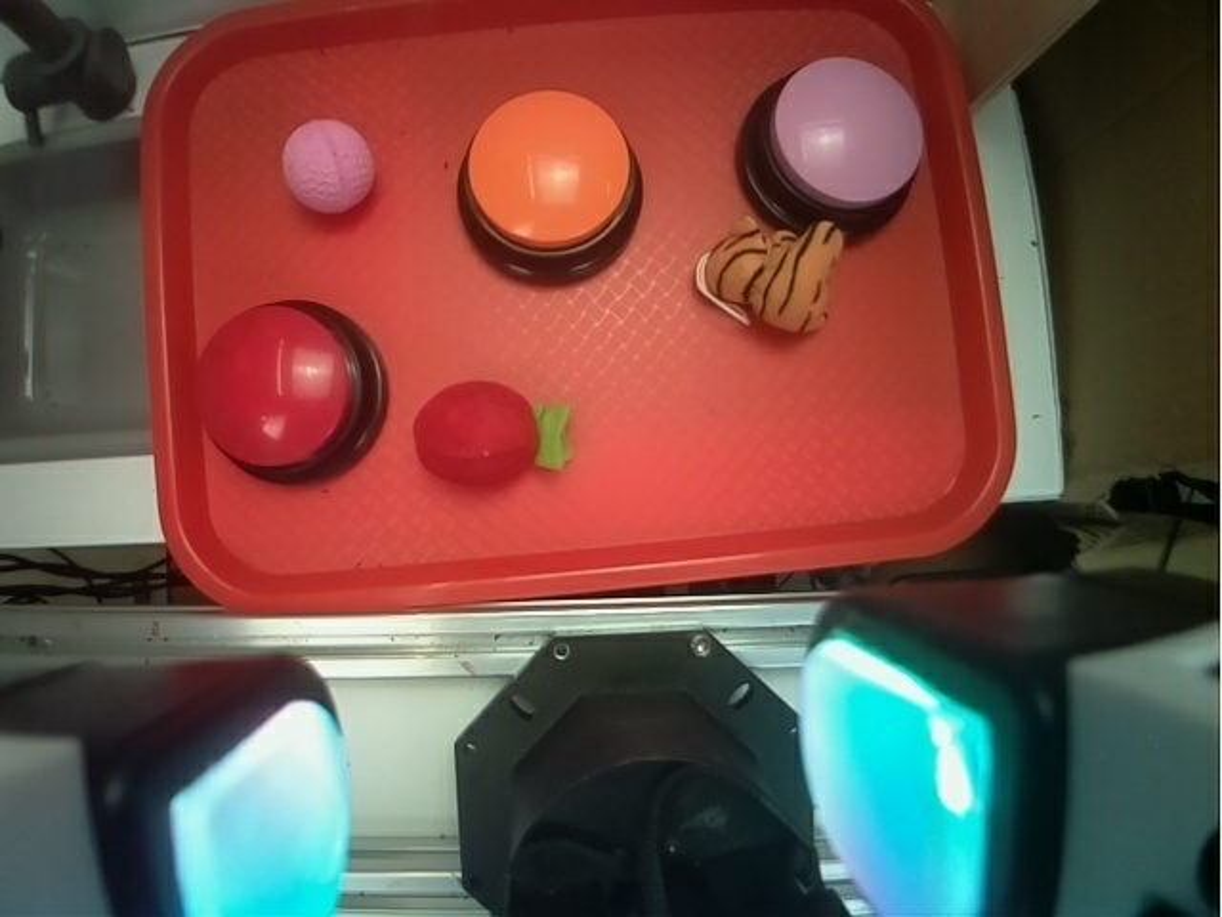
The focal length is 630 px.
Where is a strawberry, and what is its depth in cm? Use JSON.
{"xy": [478, 434], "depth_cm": 26.3}
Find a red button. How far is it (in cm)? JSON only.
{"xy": [281, 390], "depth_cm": 26.3}
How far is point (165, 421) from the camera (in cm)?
28.4
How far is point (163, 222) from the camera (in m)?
0.29
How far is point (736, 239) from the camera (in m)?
0.28
